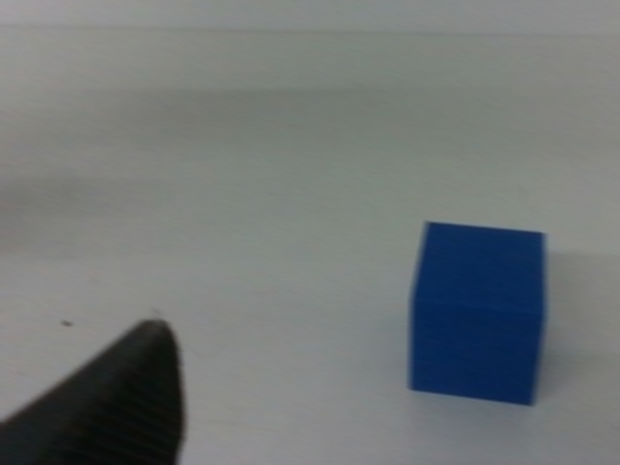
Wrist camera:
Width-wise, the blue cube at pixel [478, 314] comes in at 4.9 cm.
